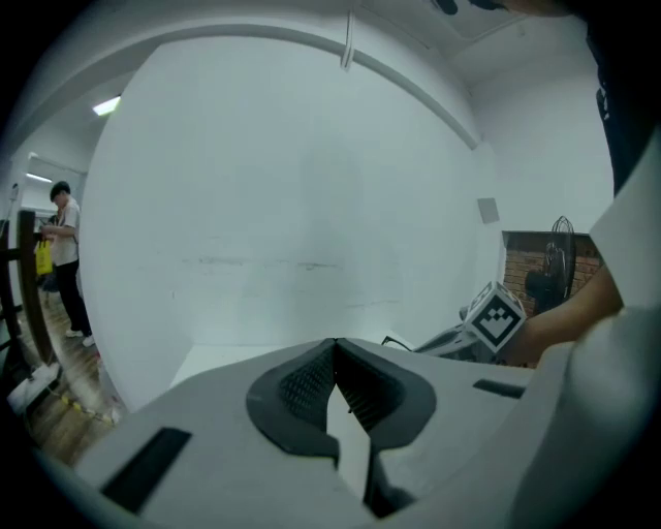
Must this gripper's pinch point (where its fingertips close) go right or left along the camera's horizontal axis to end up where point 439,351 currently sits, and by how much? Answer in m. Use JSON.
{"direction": "right", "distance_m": 0.163}

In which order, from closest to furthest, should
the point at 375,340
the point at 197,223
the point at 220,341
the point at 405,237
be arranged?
the point at 197,223 < the point at 220,341 < the point at 375,340 < the point at 405,237

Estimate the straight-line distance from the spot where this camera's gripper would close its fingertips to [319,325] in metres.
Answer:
0.48

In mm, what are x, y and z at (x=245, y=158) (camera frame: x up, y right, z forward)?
(335, -276, 406)

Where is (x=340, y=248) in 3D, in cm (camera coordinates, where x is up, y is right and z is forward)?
(5.4, 2.9, 55.5)

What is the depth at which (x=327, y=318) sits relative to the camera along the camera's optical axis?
1.846 ft

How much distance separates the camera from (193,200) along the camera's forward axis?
1.204ft

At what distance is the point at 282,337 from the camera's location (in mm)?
509

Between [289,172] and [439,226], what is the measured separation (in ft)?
2.61

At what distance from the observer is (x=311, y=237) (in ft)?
1.69

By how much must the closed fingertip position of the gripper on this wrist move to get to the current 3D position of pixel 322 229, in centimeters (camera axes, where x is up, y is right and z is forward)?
(16.8, -4.0, 41.5)

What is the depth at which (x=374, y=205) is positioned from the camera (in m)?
0.59

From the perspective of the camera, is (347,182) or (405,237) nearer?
(347,182)

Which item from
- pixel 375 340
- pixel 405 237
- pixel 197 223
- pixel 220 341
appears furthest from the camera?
pixel 405 237

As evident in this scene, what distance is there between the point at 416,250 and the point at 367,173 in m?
0.42

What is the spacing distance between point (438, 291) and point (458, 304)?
0.32 metres

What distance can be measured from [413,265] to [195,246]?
868mm

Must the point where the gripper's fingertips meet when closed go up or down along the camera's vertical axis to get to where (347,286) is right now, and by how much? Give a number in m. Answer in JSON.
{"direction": "down", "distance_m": 0.034}

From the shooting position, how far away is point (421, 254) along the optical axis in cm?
71.7

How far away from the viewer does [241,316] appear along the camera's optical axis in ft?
1.50

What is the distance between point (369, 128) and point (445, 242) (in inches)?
28.47

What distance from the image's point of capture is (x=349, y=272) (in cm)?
57.7

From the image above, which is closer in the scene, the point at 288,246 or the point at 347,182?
the point at 288,246

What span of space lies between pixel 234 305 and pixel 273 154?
0.51m

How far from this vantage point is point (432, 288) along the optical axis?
2.539 ft

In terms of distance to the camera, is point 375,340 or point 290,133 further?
point 375,340

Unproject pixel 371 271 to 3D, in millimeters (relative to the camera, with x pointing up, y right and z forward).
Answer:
(-31, 156, 612)
